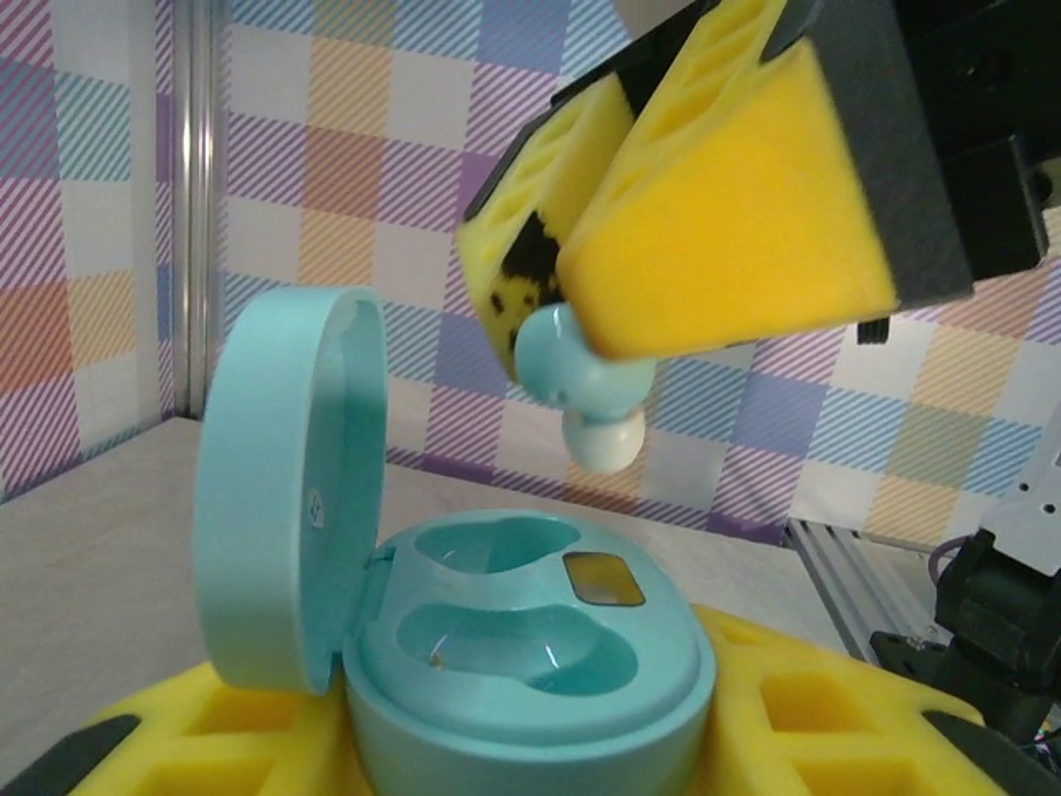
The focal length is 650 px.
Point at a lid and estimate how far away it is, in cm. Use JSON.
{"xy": [292, 446], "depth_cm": 4.7}
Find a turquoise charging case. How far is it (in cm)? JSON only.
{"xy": [518, 654], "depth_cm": 6.8}
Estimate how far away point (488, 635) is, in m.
0.069
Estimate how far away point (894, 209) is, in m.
0.078
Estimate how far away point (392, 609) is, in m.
0.068
